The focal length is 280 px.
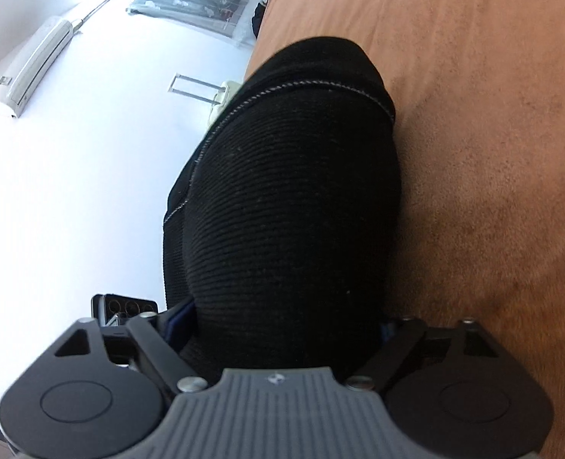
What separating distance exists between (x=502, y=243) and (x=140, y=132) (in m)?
1.991

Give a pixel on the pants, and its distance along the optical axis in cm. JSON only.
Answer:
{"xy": [291, 207], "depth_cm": 11.3}

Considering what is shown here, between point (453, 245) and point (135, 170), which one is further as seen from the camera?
point (135, 170)

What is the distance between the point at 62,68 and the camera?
4.691 ft

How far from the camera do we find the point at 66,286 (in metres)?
1.297

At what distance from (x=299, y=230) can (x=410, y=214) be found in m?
0.081

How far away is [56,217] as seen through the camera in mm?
1332

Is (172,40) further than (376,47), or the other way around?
(172,40)

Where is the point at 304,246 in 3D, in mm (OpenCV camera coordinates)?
(9, 6, 111)

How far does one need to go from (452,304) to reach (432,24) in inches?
8.18

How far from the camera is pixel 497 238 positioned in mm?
102

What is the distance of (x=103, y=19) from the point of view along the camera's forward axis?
1.613 metres

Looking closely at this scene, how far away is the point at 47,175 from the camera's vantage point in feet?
4.371

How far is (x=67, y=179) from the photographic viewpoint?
4.579 feet

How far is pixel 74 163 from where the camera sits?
1.427 metres

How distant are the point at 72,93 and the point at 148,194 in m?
1.045

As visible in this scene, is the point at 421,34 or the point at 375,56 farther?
the point at 375,56

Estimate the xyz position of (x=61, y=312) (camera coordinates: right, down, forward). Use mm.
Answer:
(-1301, 485, 1250)

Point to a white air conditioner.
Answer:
(29, 73)
